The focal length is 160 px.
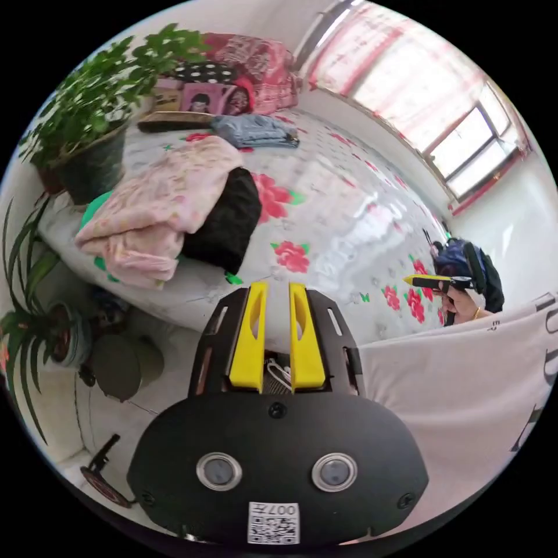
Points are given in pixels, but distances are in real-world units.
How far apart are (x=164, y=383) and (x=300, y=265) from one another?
996 mm

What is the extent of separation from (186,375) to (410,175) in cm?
278.6

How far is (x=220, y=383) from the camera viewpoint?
0.188ft

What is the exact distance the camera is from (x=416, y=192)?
4.513 feet

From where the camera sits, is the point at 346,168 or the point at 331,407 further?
the point at 346,168

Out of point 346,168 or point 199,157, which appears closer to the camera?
point 199,157

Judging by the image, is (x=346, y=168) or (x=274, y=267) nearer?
(x=274, y=267)

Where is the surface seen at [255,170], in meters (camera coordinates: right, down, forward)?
(-0.076, -0.330, 0.405)

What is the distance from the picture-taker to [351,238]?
43.5 cm

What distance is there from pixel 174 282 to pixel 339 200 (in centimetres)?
53.9

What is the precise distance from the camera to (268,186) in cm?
39.3

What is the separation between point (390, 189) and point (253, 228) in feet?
3.719

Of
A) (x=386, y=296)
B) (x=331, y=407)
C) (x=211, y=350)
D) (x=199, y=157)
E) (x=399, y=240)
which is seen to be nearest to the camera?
(x=331, y=407)

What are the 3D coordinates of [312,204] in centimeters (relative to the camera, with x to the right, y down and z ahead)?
(8.8, -22.5, 42.9)

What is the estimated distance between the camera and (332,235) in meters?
0.405

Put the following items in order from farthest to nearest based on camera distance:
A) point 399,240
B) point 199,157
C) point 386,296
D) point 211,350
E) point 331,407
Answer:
1. point 399,240
2. point 386,296
3. point 199,157
4. point 211,350
5. point 331,407

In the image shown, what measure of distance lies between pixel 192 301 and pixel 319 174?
60.3 centimetres

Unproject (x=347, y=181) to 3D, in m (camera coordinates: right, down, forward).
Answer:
(0.296, -0.457, 0.611)

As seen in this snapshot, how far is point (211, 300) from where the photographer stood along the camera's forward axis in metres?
0.242

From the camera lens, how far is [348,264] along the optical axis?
38.5cm

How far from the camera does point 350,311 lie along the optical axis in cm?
32.6

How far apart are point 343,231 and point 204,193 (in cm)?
37.3

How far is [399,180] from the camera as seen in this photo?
3.838 ft
